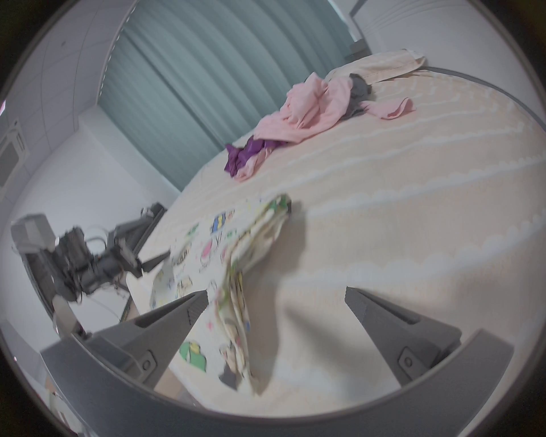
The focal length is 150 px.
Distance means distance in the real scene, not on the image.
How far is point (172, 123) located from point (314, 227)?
7.348 ft

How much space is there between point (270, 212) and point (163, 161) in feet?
8.968

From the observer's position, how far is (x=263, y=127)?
1.314ft

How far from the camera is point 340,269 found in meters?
0.112

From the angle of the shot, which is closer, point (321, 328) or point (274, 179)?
point (321, 328)

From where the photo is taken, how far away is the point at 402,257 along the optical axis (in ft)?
0.286

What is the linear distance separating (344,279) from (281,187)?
18.2 centimetres

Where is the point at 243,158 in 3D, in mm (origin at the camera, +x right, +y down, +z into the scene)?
(-86, -180, 415)

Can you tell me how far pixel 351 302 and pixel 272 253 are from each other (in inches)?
3.93

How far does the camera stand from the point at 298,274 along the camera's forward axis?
13.2cm

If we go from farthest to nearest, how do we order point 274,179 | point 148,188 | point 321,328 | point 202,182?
1. point 148,188
2. point 202,182
3. point 274,179
4. point 321,328

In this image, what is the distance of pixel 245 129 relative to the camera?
144.6 cm

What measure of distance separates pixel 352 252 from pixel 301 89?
39.0 centimetres

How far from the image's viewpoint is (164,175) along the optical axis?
7.389 feet

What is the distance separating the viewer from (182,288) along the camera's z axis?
164 millimetres

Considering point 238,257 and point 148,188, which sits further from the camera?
point 148,188

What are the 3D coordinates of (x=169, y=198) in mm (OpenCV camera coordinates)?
(-1893, -382, 2360)

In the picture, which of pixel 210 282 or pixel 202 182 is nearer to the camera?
pixel 210 282

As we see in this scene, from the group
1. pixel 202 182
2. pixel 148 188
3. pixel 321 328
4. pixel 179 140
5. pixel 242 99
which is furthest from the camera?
pixel 148 188

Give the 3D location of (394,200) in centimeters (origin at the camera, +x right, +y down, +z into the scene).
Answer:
(11.9, -1.9, 11.7)

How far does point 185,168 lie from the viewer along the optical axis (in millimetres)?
2021

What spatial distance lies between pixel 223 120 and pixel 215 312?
5.934 ft

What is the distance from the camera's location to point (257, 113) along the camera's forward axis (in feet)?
4.227
